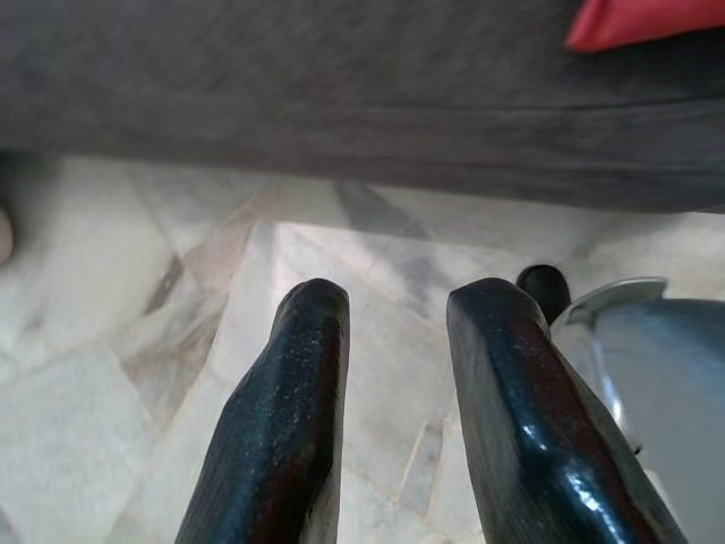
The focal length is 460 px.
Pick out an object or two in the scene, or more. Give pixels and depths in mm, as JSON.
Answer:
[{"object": "marble floor", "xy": [102, 306], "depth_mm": 696}]

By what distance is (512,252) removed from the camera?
0.610 meters

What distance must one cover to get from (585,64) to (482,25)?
4.8 centimetres

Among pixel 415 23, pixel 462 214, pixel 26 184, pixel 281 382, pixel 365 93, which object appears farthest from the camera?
pixel 26 184

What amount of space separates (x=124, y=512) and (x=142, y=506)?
0.108 feet

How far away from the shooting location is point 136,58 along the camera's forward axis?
0.225 metres

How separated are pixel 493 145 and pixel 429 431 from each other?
481mm

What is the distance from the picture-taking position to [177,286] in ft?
2.219

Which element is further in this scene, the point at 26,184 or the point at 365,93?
the point at 26,184

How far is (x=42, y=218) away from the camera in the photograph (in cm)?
74.3

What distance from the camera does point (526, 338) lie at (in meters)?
0.069

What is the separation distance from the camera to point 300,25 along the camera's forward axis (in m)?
0.200

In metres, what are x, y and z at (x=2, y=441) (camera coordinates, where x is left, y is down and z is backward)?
(0.573, 0.267, -0.720)

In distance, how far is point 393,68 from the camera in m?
0.206

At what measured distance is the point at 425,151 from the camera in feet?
0.827

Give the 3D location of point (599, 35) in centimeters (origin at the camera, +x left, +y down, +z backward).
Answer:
(-8.9, -9.0, -17.3)

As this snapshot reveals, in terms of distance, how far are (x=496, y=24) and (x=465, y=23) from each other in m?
0.013

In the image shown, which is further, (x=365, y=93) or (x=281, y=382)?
(x=365, y=93)
